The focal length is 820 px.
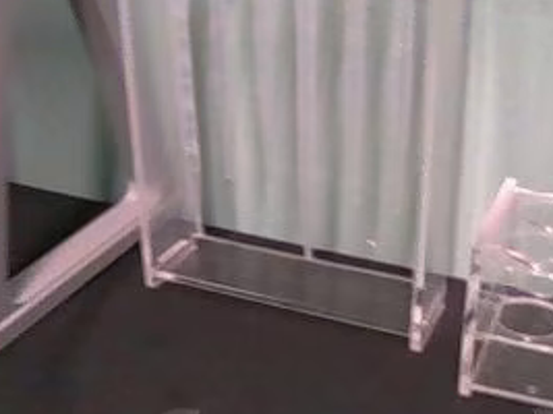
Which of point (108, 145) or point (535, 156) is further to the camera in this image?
point (108, 145)

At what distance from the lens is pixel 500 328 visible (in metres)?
0.387

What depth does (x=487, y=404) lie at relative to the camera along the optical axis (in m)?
0.351

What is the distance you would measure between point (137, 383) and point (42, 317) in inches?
3.07

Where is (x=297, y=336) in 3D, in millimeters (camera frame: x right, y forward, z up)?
(11, 402, -63)

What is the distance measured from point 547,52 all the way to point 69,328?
269 mm

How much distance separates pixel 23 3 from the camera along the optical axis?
516 mm

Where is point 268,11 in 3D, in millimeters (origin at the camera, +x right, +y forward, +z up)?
(-4, 431, 104)

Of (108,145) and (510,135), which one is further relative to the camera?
(108,145)

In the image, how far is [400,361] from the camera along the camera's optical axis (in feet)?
1.252

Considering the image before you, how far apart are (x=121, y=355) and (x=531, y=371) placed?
0.623 feet

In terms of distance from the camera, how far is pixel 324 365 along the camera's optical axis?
381mm

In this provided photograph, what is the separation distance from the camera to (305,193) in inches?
18.48

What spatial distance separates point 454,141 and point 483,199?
0.118 feet

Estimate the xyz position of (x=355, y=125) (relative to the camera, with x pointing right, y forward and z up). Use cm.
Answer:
(4.3, 43.6, 4.4)

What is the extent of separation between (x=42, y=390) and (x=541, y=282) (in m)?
0.250

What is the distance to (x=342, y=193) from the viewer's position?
0.460m

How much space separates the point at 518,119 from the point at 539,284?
0.089 metres

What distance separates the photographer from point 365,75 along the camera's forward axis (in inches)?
16.64

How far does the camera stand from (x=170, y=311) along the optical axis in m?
0.424

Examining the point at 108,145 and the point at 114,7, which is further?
the point at 108,145
